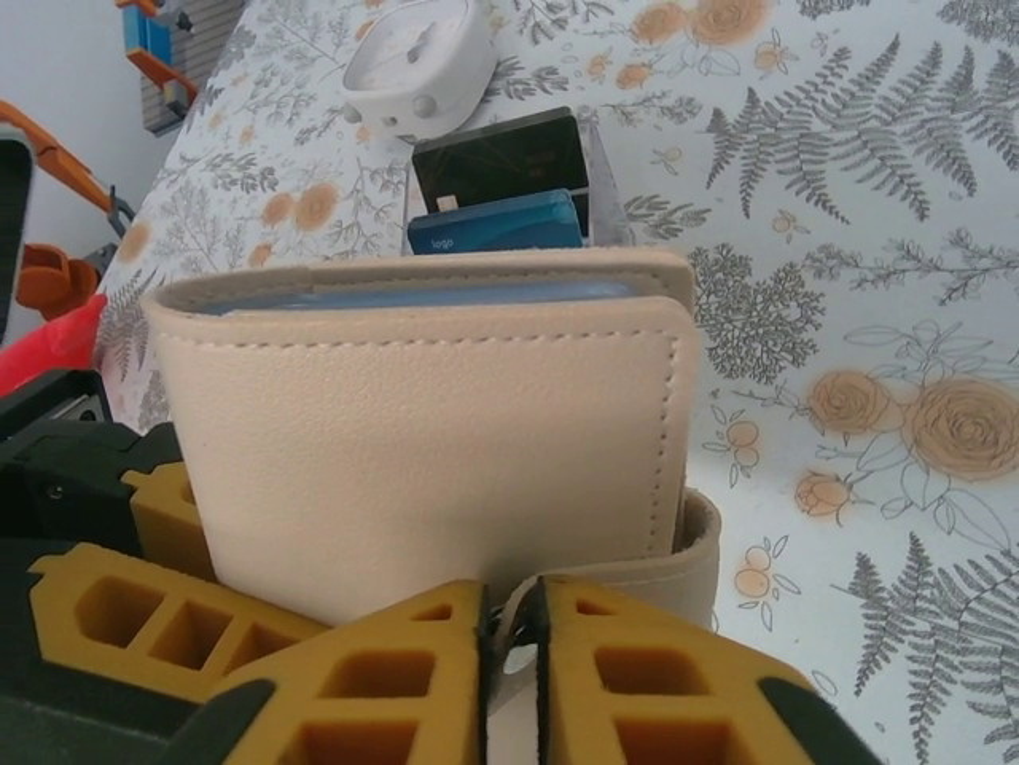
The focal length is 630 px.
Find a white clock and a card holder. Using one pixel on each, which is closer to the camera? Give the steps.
White clock: at (422, 64), depth ≈ 39.8 cm
Card holder: at (379, 455), depth ≈ 8.3 cm
Depths: 8.3 < 39.8
Closer: card holder
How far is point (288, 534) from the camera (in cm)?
9.2
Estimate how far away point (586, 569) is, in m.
0.089
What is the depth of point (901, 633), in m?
0.222
